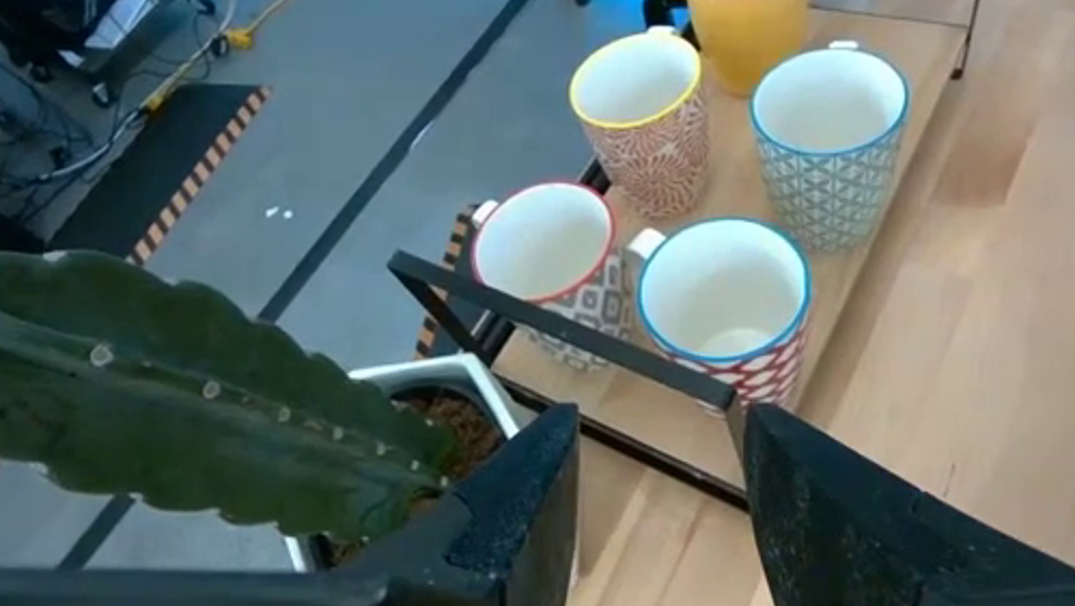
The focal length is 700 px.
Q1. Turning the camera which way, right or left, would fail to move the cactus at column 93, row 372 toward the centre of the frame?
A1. right

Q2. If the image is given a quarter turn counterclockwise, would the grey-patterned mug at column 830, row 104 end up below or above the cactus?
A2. above

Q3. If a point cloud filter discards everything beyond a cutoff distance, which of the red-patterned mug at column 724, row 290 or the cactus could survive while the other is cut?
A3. the cactus

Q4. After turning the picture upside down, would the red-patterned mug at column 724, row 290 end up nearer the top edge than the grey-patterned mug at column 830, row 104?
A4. yes

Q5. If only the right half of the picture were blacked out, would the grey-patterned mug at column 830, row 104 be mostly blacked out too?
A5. yes

